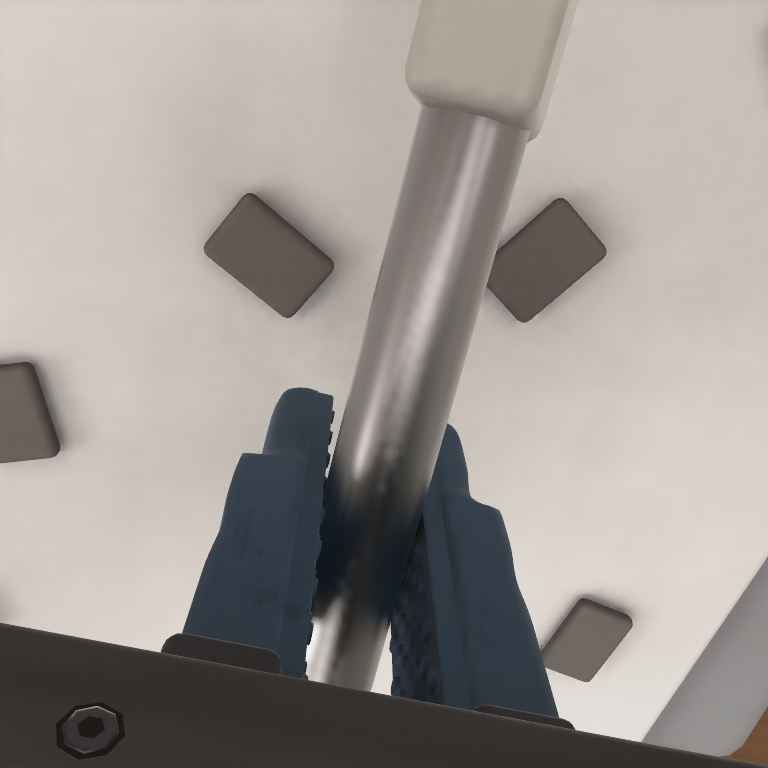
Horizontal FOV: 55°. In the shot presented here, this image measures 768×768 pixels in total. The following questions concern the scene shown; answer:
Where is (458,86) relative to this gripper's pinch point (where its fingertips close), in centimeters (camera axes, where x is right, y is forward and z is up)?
(1.4, -6.1, 5.0)

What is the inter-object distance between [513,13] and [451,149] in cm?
1.8

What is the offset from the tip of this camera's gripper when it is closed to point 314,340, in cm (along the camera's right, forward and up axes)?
(-1.2, 2.9, 2.3)

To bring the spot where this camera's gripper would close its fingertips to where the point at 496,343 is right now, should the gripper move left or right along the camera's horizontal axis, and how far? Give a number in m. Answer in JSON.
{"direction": "right", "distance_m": 0.033}

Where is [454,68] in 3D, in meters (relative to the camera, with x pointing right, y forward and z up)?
(0.009, 0.091, 0.039)

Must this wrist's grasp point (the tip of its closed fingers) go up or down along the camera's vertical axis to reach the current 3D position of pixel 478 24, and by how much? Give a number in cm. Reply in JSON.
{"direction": "up", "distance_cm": 5.6}

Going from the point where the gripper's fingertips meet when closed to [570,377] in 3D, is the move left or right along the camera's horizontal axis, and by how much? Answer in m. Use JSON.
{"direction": "right", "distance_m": 0.052}

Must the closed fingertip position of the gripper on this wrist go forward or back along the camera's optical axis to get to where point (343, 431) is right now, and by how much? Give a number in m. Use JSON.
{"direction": "back", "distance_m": 0.041}

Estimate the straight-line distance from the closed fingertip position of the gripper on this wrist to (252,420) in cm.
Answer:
4.7

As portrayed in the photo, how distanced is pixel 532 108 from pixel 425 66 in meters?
0.01

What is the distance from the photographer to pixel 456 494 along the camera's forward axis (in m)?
0.12

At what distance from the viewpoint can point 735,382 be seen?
18.7 cm

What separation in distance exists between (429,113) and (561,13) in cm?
2.1

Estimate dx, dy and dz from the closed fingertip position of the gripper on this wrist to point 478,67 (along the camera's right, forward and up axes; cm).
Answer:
(1.6, -6.2, 5.1)

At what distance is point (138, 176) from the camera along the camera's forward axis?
0.16m

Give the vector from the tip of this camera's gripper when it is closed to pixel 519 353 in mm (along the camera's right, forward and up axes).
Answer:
(39, 31, 20)

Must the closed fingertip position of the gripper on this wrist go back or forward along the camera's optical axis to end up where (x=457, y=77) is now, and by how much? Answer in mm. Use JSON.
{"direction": "back", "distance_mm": 61}

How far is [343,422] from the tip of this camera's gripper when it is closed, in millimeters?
40

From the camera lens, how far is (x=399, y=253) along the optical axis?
0.340 feet

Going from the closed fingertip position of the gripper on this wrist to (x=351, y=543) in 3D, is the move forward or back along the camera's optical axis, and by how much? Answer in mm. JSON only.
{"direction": "back", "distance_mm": 42}
